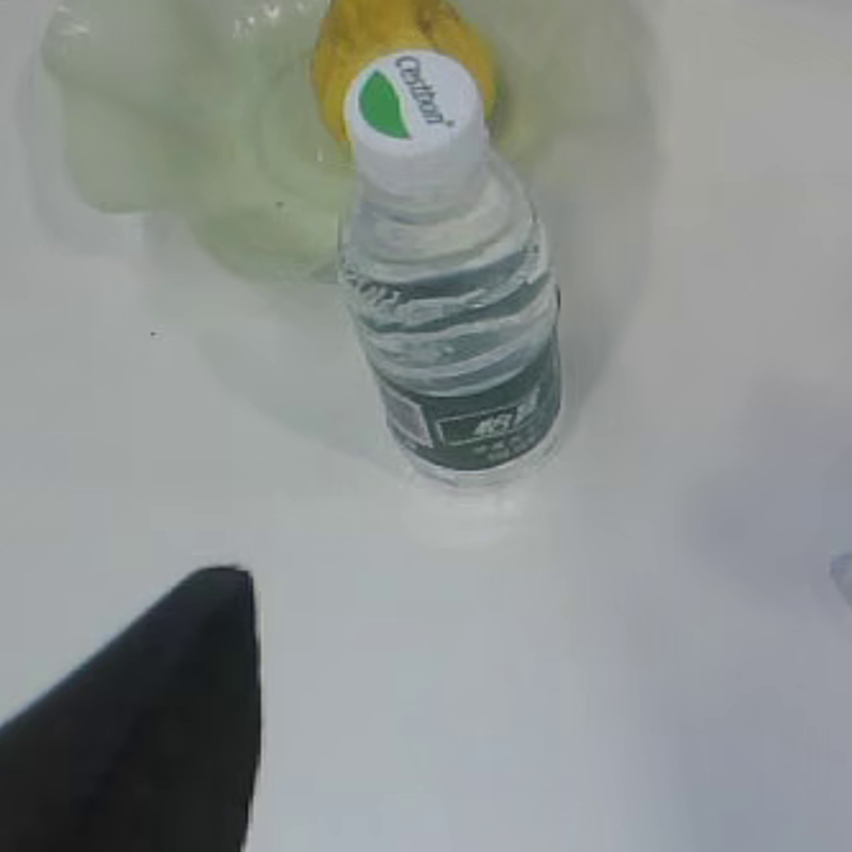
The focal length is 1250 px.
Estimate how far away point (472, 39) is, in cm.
47.6
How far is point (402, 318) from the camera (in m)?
0.331
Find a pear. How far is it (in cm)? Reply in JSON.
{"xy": [387, 8], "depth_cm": 44.2}
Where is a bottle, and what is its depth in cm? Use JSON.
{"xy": [443, 249], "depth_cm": 31.4}
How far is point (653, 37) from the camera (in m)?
0.533
